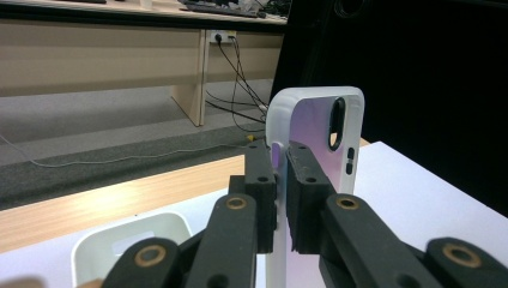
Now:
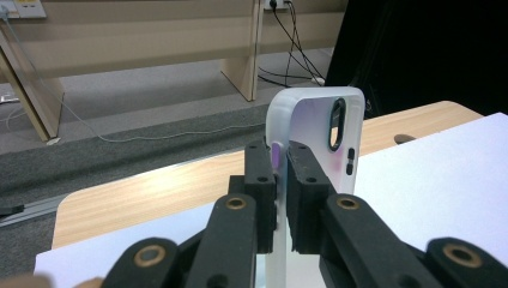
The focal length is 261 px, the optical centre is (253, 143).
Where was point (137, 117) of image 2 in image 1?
[78, 140]
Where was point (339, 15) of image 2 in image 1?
[276, 50]
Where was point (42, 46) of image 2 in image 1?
out of view
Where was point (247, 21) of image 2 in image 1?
[194, 51]
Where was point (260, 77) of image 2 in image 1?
[210, 103]
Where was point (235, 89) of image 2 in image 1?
[184, 114]
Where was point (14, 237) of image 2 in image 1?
out of view
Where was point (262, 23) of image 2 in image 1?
[209, 54]
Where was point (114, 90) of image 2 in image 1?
[54, 112]
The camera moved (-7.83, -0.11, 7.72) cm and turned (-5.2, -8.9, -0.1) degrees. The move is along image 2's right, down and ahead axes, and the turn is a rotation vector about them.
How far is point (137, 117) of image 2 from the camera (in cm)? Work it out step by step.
Same point in image 1: (78, 140)
Lens distortion: small
With the camera's turn undone = (78, 140) rotated by (5.2, 8.9, 0.1) degrees = (131, 117)
Shift in x = 131 − 137 = -6 px, too small to triangulate
Depth ≈ 155.1 cm
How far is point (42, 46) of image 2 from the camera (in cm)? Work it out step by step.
Same point in image 1: out of view, so can't triangulate
Depth ≈ 111.1 cm
